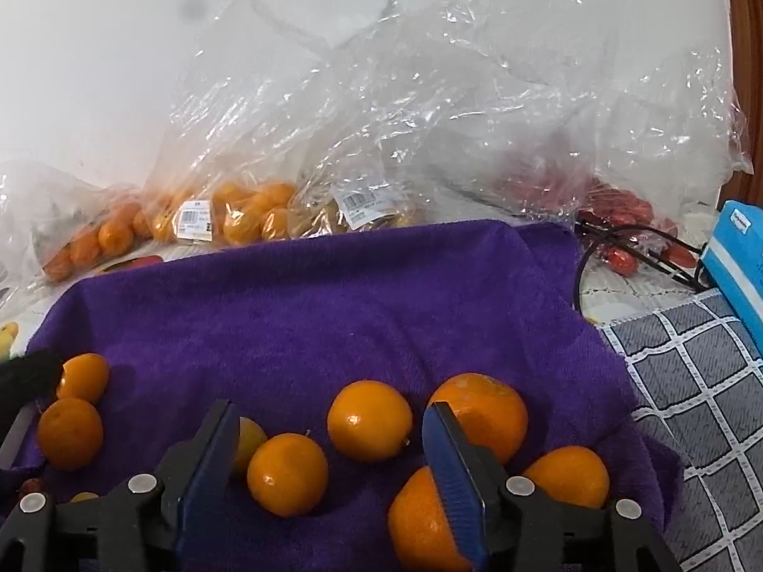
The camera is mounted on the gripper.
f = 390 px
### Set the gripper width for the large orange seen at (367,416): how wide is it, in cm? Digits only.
3.3

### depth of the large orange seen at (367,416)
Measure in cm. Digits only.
14.8

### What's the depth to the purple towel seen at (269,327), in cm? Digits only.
23.8

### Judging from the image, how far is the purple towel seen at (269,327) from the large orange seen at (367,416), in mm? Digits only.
109

